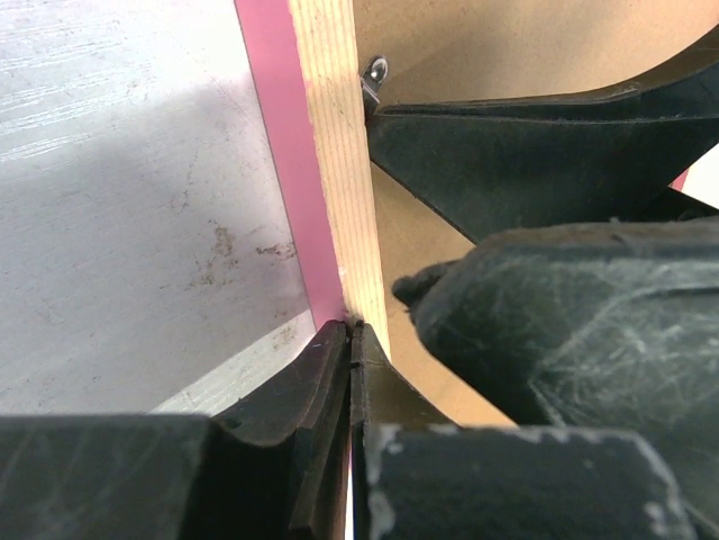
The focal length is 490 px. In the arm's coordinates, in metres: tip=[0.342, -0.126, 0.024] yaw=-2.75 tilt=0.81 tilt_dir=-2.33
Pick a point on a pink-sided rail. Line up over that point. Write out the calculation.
Pink-sided rail: at (321, 284)
Spot straight below the gripper: (315, 306)
Offset right in the picture ~ -0.003 m
Offset up in the picture ~ 0.015 m
Picture right, in the arm's axes = (cos(yaw), sin(yaw)) = (cos(-2.75), sin(-2.75)) = (-0.924, -0.382)
Picture up, in the arm's axes = (-sin(yaw), cos(yaw)) = (0.382, -0.924)
Move = offset right * picture right + offset up * picture up = -0.003 * (-0.924, -0.382) + 0.015 * (0.382, -0.924) = (0.009, -0.013) m
Goal = tip + move = (0.342, -0.126) + (0.009, -0.013) = (0.351, -0.139) m
Distance to move = sqrt(0.009**2 + (-0.013)**2) = 0.016 m
Lined up already (within 0.02 m)? 0.016 < 0.02, so yes
